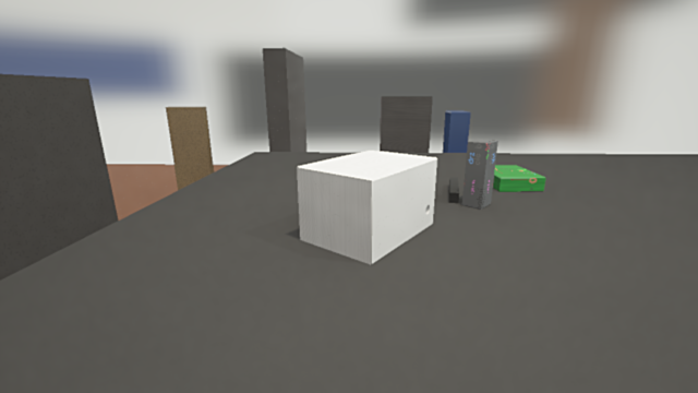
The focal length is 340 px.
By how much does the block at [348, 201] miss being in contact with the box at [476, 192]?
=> About 61 millimetres
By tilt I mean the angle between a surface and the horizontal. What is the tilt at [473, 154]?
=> About 90 deg
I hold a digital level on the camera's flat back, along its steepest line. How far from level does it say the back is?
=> About 73 deg
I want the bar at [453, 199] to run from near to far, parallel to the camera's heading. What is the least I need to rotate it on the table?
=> About 16 deg
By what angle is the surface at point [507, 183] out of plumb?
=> About 2 deg
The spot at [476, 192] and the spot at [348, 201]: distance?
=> About 153 millimetres
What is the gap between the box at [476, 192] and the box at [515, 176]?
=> About 48 millimetres
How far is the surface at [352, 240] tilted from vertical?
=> About 0 deg
